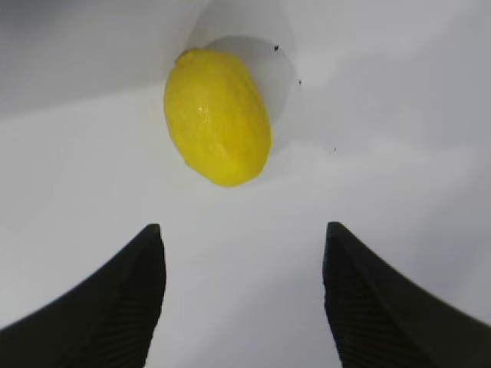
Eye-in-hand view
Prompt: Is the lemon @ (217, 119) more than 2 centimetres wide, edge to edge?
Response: yes

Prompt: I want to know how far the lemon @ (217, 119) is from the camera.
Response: Roughly 171 millimetres.

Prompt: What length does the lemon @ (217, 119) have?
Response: Estimated 67 millimetres.

